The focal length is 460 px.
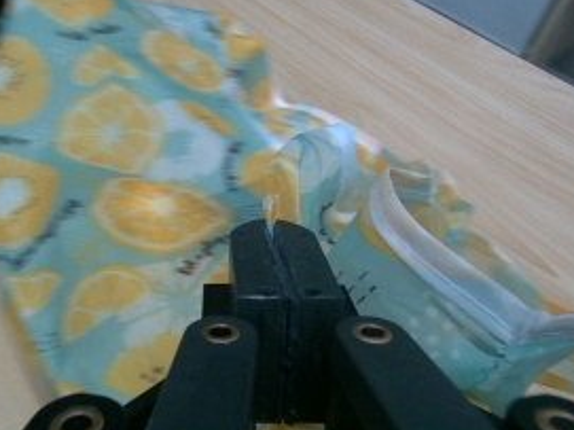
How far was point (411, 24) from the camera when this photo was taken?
485mm

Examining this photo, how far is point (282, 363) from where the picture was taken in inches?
3.15

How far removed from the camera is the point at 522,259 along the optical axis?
1.035 ft

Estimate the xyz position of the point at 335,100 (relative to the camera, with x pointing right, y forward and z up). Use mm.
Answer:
(40, 400, 96)

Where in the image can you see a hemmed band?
[424,255]

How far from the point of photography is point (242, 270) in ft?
0.289

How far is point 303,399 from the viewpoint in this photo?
0.264 feet

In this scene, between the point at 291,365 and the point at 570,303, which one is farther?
the point at 570,303

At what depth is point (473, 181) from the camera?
35.6cm

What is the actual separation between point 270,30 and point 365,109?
0.138m

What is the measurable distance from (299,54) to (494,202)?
0.216 m

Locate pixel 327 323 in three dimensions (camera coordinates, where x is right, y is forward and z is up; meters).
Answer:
(0.007, 0.080, -0.019)

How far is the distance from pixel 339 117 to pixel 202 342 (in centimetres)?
33.8

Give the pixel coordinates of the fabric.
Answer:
(267, 215)

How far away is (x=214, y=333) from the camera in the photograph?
0.071 m

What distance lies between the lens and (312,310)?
0.079 meters

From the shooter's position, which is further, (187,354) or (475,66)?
(475,66)

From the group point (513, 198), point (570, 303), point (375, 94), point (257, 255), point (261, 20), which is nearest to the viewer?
point (257, 255)
